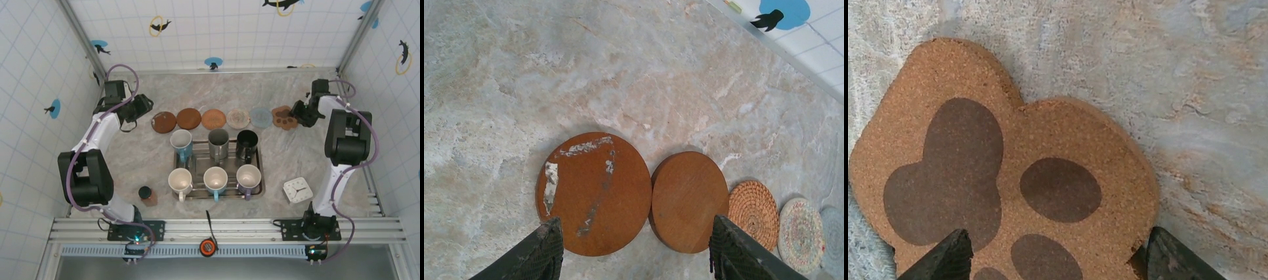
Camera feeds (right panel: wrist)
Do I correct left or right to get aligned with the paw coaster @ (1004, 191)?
Left.
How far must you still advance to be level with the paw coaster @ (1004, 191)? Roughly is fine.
16 millimetres.
